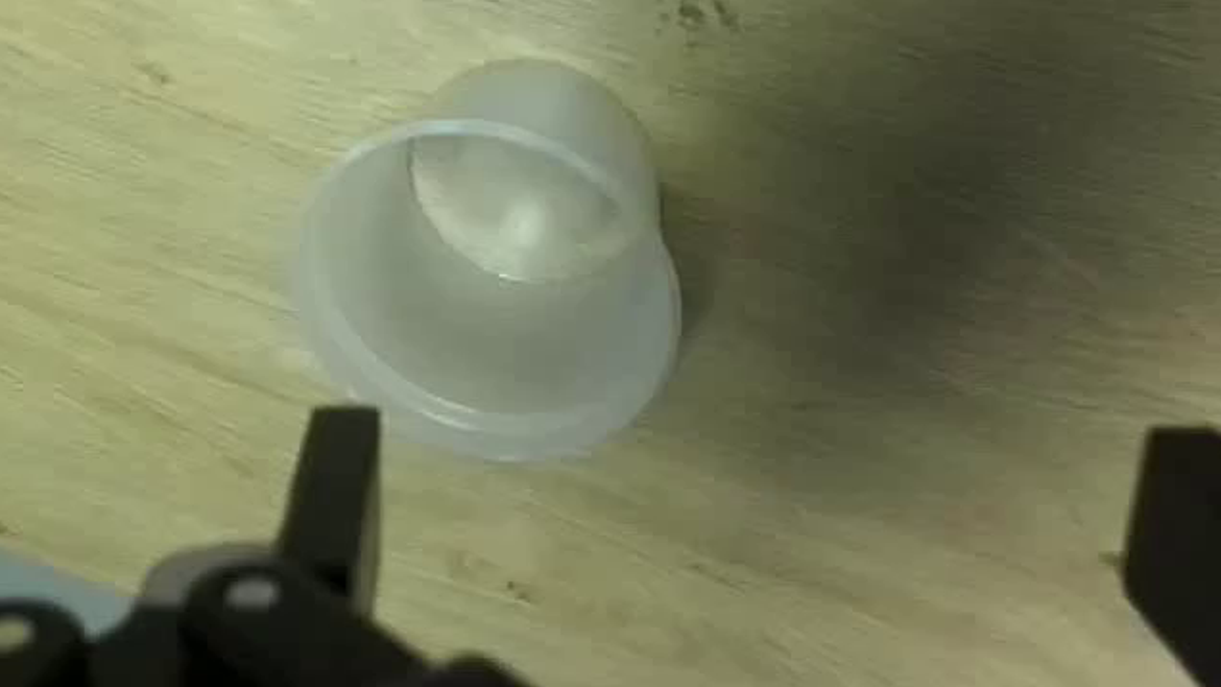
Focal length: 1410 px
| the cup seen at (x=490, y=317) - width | 11.7 cm. |
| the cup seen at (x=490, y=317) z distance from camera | 46.5 cm. |
